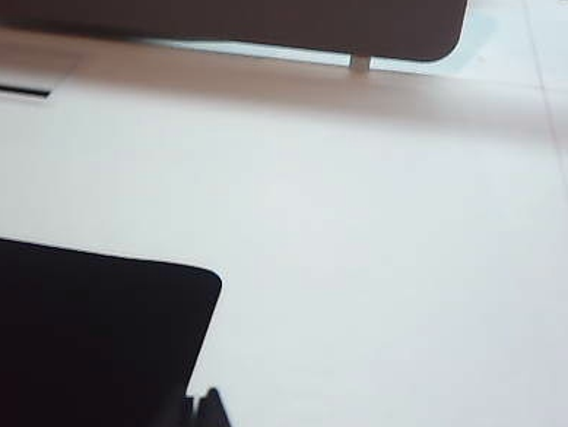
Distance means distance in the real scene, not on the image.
Question: How distant is pixel column 275, row 13 from pixel column 256, row 12? Round it.
Answer: 2 centimeters

Question: closer one? pixel column 275, row 13 / pixel column 377, row 271
a. pixel column 275, row 13
b. pixel column 377, row 271
Answer: b

Question: From where this photo was taken, how far away is pixel column 459, row 297?
a. 24 centimeters
b. 50 centimeters
Answer: b

Question: Give me the depth of pixel column 462, row 237.
a. 110 centimeters
b. 220 centimeters
c. 55 centimeters
d. 442 centimeters
Answer: c

